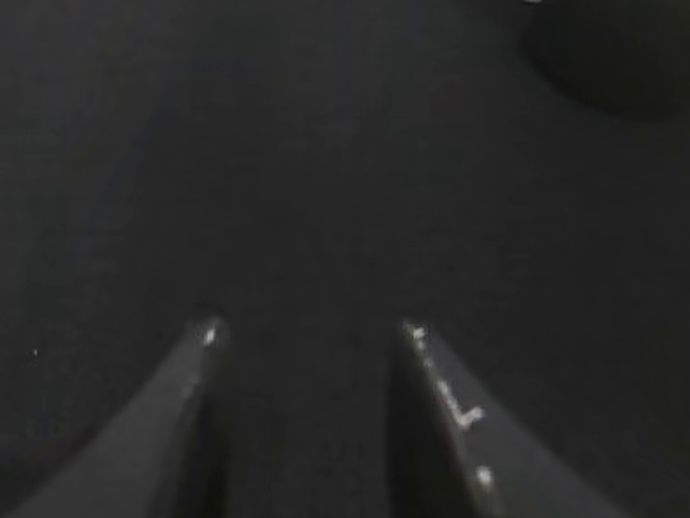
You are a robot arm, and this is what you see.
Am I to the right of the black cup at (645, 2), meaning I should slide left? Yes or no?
No.

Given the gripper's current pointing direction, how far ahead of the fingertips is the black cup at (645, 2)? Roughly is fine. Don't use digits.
Twenty-seven centimetres.

